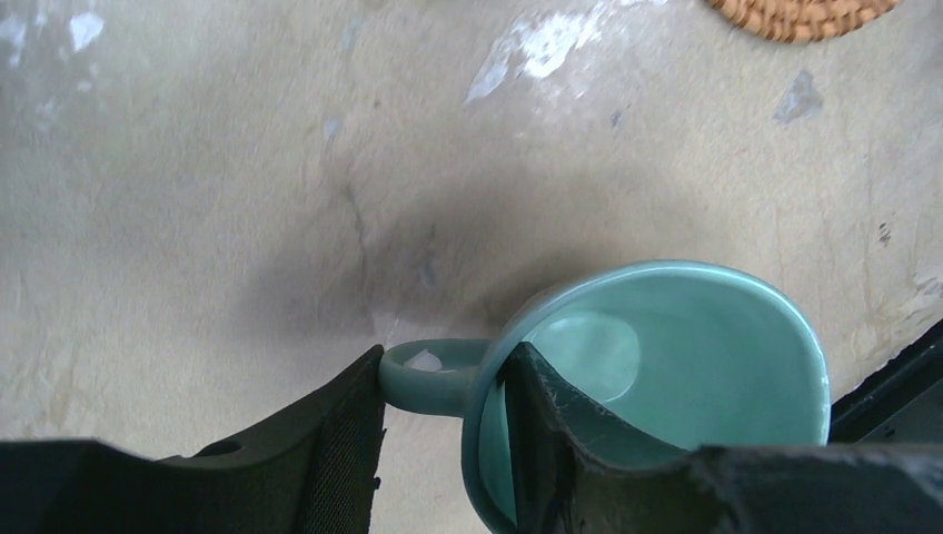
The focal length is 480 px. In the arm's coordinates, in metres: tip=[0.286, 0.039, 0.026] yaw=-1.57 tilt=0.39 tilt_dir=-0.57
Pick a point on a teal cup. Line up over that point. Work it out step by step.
Teal cup: pixel (676, 338)
Spot straight below the gripper: (453, 352)
Offset right in the image ≈ 0.074 m
Offset up in the image ≈ -0.001 m
Image right, in the arm's axes = (cos(yaw), sin(yaw)) = (cos(-1.57), sin(-1.57)) = (0.001, -1.000)
Image up, in the arm's axes = (-sin(yaw), cos(yaw)) = (1.000, 0.001)
Move = offset right × image right + offset up × image up = 0.074 × (0.001, -1.000) + (-0.001) × (1.000, 0.001) = (-0.001, -0.074) m
Goal = tip + move = (0.286, 0.039) + (-0.001, -0.074) = (0.285, -0.035) m
Distance to move = √((-0.001)² + (-0.074)²) = 0.074 m
Lined up already (within 0.02 m)? 0.074 ≥ 0.02, so no
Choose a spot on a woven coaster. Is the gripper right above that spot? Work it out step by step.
Woven coaster: pixel (791, 21)
Spot straight below the gripper: (453, 352)
Offset right in the image ≈ 0.102 m
Offset up in the image ≈ 0.092 m
Image right, in the arm's axes = (cos(yaw), sin(yaw)) = (cos(-1.57), sin(-1.57)) = (0.001, -1.000)
Image up, in the arm's axes = (-sin(yaw), cos(yaw)) = (1.000, 0.001)
Move = offset right × image right + offset up × image up = 0.102 × (0.001, -1.000) + 0.092 × (1.000, 0.001) = (0.092, -0.102) m
Goal = tip + move = (0.286, 0.039) + (0.092, -0.102) = (0.378, -0.063) m
Distance to move = √(0.092² + (-0.102)²) = 0.137 m
Lined up (within 0.02 m)? 0.137 ≥ 0.02, so no
